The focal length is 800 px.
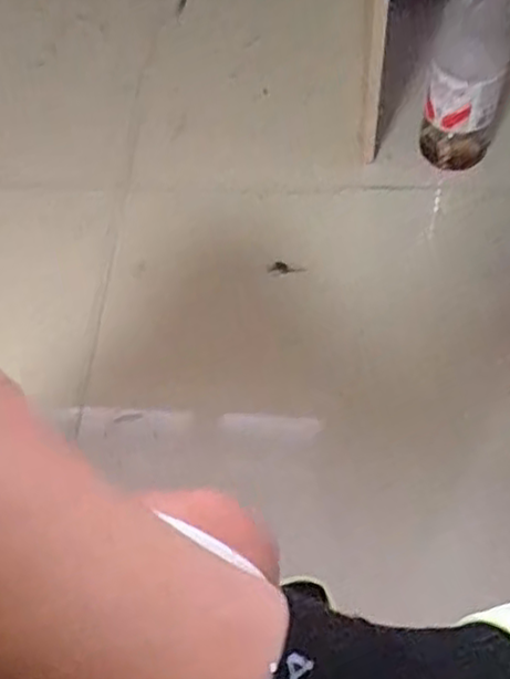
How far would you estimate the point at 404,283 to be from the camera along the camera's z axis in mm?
1099

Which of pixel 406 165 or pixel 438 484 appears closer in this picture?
pixel 438 484

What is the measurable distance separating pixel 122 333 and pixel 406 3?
0.529m

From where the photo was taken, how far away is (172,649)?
0.265 meters

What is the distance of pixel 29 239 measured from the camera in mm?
1107

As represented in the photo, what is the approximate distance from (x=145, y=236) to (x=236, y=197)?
0.138 meters

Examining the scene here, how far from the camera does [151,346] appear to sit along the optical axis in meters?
1.065

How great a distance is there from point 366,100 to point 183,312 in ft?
1.278

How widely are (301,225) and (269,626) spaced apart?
87.7cm

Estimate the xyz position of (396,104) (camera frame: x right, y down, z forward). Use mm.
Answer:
(189, -311, 1104)

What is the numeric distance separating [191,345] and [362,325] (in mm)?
232

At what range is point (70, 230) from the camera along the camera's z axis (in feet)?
3.603

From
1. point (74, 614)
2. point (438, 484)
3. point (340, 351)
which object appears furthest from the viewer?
point (340, 351)

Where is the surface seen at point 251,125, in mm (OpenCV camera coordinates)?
(-5, -302, 1172)

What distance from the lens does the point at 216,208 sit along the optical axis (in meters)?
1.111

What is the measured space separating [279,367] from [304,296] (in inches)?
4.42

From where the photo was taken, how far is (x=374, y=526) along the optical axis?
1008 mm

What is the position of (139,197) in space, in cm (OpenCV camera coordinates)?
(-15.3, -18.7, 108.5)

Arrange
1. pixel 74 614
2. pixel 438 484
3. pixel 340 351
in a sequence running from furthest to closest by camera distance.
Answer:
pixel 340 351 → pixel 438 484 → pixel 74 614

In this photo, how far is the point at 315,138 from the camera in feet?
3.787

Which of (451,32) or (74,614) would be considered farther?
(451,32)

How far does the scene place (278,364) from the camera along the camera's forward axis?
1112 mm
